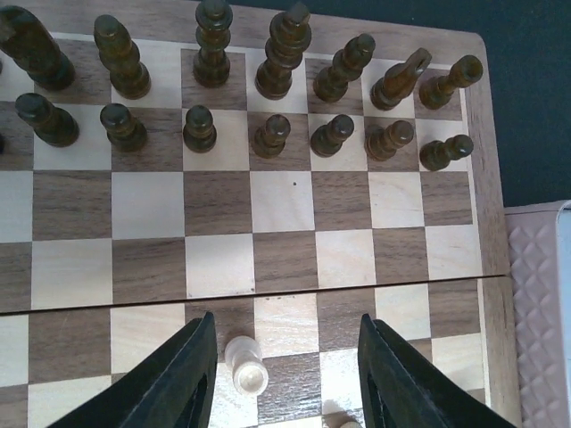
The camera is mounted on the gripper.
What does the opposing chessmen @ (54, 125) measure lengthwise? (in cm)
2.6cm
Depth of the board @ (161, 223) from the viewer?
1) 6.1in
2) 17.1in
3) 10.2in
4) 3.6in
1) 6.1in
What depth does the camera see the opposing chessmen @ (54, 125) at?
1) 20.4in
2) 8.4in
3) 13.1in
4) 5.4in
4) 5.4in
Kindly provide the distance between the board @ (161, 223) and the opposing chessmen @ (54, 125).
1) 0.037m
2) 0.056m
2) 0.056m
